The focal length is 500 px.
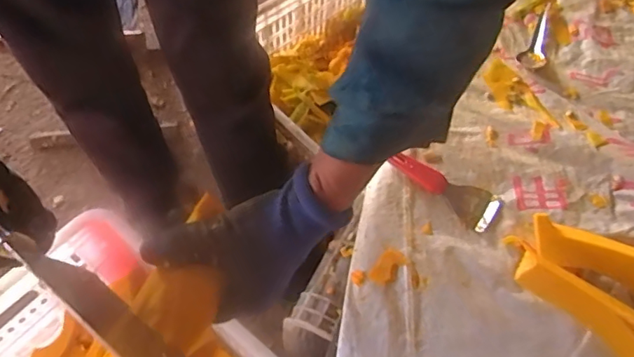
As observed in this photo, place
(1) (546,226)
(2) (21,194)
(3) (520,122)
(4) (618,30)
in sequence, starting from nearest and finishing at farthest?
1. (2) (21,194)
2. (1) (546,226)
3. (3) (520,122)
4. (4) (618,30)

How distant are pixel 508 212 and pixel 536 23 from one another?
14.64 inches

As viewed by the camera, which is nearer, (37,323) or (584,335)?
(584,335)

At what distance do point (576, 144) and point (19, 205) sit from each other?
0.641 meters

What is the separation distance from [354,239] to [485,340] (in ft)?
0.619

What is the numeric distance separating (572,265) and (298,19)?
693mm

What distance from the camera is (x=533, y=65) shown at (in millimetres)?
749

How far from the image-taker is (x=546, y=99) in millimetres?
715

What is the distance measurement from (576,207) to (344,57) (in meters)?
0.569

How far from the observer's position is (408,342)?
0.551m

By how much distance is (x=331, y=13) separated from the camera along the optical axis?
108.7cm

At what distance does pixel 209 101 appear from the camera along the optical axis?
24.42 inches

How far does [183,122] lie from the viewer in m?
1.165

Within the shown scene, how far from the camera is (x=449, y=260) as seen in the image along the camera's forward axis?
1.928ft

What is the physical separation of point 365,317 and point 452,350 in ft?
0.336

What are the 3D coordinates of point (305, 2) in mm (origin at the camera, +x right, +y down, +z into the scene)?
(-22, -345, 978)

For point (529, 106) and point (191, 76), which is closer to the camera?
point (191, 76)

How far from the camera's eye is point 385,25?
319 millimetres

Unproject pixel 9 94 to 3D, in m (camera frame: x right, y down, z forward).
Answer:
(-0.748, -0.206, 1.251)

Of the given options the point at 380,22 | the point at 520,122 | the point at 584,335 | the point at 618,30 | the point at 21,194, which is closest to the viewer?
the point at 380,22

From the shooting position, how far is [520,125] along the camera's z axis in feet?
2.282

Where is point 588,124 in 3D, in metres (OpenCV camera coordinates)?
(0.378, -0.075, 0.685)

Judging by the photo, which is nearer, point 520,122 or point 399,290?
point 399,290
